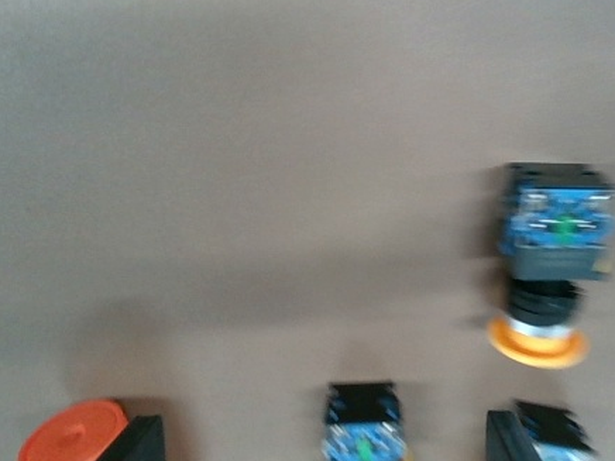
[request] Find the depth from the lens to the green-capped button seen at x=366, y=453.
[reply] 24.8 centimeters.
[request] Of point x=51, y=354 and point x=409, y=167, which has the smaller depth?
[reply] It looks like point x=409, y=167 is nearer.
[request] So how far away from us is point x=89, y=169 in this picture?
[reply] It's roughly 22.5 centimeters from the lens.
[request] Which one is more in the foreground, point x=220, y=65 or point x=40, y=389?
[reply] It's point x=220, y=65.
